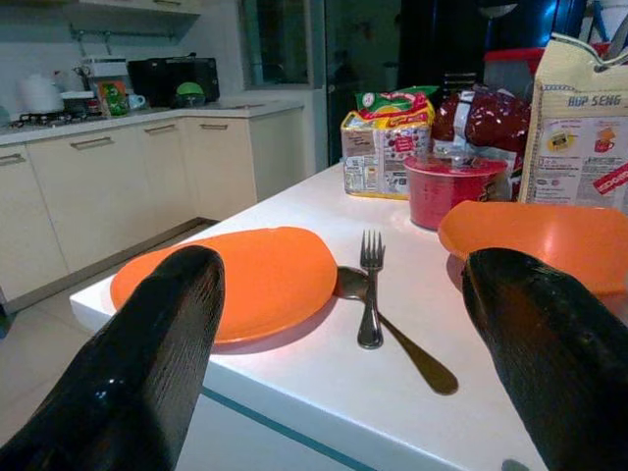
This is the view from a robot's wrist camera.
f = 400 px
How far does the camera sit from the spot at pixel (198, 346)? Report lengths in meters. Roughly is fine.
I'd estimate 0.08 m.

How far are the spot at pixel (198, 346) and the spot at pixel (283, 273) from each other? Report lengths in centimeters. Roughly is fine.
Just about 34 cm.

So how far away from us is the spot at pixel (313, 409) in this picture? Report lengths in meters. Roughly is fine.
0.27 m or so.

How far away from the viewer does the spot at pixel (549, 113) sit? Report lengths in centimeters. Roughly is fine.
43 cm.

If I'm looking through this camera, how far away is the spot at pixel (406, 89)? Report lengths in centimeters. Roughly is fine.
I'd estimate 71 cm.

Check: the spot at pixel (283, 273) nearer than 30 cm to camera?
no

